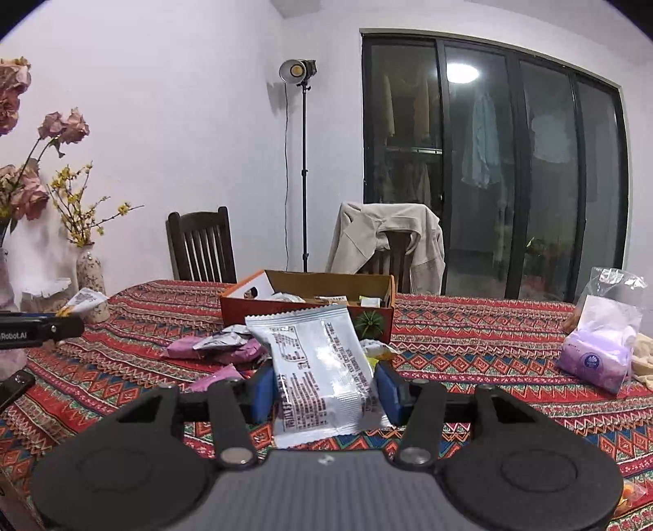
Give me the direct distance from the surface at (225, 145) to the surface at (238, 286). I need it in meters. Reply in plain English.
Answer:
roughly 1.022 meters
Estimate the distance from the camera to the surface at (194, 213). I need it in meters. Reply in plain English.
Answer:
It's about 1.119 meters away.
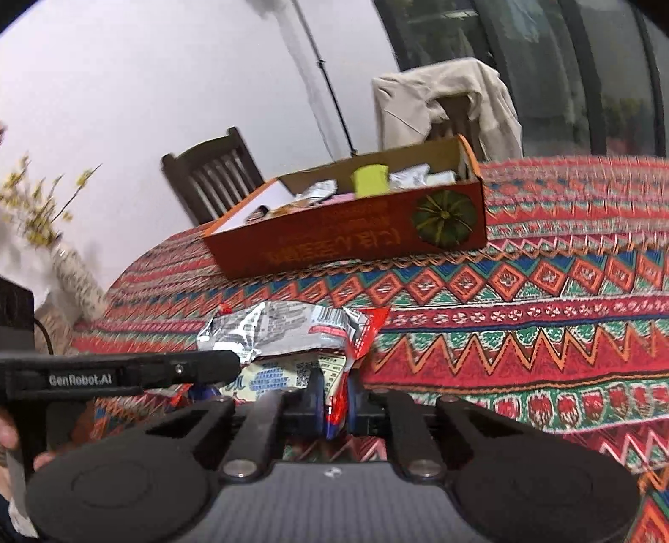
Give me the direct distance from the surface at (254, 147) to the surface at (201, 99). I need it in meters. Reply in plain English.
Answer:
roughly 0.324 meters
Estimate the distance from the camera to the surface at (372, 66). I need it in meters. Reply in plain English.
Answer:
It's about 1.488 meters away.
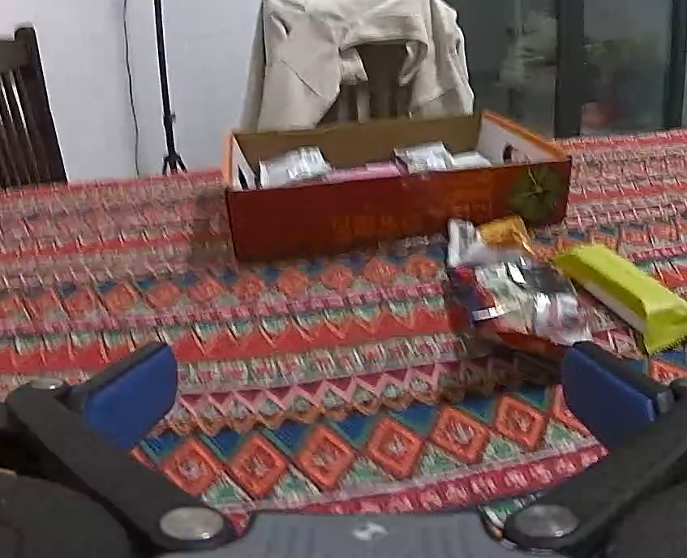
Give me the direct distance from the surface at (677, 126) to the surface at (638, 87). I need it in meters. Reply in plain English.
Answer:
roughly 0.275 meters
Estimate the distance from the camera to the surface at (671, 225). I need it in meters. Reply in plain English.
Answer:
It's about 0.551 meters away.
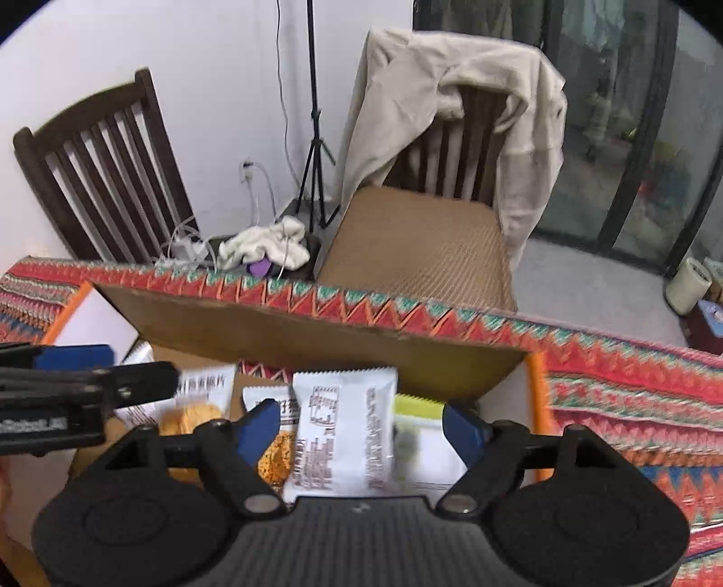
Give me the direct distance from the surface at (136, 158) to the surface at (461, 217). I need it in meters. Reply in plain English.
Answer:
roughly 0.826 meters
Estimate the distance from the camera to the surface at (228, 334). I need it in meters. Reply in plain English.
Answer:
It's about 0.215 meters away.
